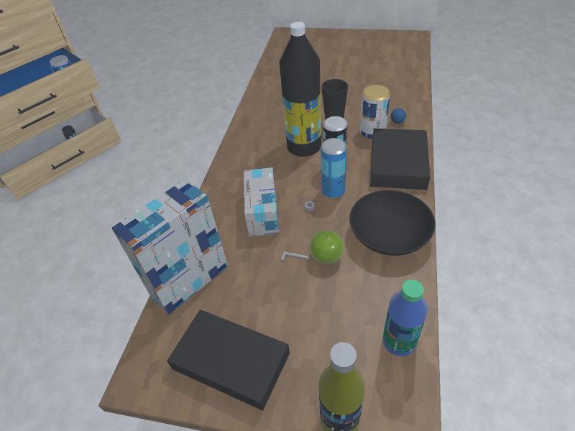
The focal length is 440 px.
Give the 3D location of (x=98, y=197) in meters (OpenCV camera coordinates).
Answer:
(-0.896, -0.084, 2.084)

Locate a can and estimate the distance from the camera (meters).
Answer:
[374,109], 1.047 meters

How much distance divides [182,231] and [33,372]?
117.5 centimetres

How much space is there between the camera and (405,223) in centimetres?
92.0

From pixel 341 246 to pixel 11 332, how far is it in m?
1.427

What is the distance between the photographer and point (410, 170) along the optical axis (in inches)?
38.31

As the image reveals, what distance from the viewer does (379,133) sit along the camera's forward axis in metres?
1.069

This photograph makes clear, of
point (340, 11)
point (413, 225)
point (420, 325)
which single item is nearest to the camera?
point (420, 325)

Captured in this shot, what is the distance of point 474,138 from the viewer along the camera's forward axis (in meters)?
2.177

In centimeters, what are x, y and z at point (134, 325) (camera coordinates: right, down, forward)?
(-56.4, 40.3, 161.4)

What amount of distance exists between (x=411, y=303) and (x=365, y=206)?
1.083 ft

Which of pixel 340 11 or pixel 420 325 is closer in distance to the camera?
pixel 420 325

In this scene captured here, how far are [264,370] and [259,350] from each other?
0.035m

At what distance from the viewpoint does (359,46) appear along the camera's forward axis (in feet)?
4.739

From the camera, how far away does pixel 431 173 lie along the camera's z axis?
1.021 metres

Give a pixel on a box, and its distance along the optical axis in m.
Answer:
[173,245], 0.732 m

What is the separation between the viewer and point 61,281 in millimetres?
1769

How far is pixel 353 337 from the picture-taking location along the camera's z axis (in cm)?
76.2

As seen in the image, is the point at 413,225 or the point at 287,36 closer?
the point at 413,225
